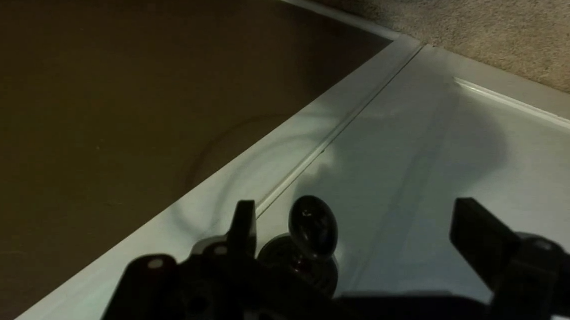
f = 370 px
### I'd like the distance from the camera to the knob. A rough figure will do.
Measured from the camera, the knob is 261 millimetres away.

